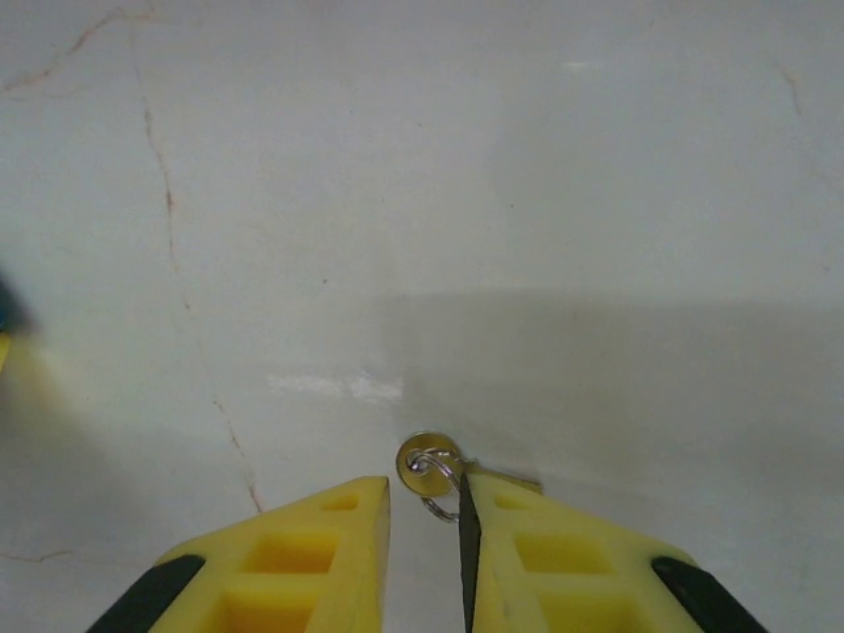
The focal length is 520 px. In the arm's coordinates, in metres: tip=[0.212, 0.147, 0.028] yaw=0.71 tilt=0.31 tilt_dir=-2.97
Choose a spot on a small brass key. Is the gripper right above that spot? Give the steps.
Small brass key: pixel (426, 463)
Where the gripper would land: (445, 458)
Error right in the picture ≈ -0.004 m
Error up in the picture ≈ -0.003 m
Picture right, in the arm's axes = (cos(yaw), sin(yaw)) = (cos(0.71), sin(0.71)) = (0.758, 0.652)
Picture up, in the arm's axes = (-sin(yaw), cos(yaw)) = (-0.652, 0.758)
Move = error right · picture right + error up · picture up = -0.004 · (0.758, 0.652) + (-0.003) · (-0.652, 0.758) = (-0.001, -0.005) m
Goal = tip + move = (0.212, 0.147) + (-0.001, -0.005) = (0.211, 0.142) m
Length of the move = √((-0.001)² + (-0.005)²) = 0.005 m
Lined up (within 0.02 m)? 0.005 < 0.02, so yes
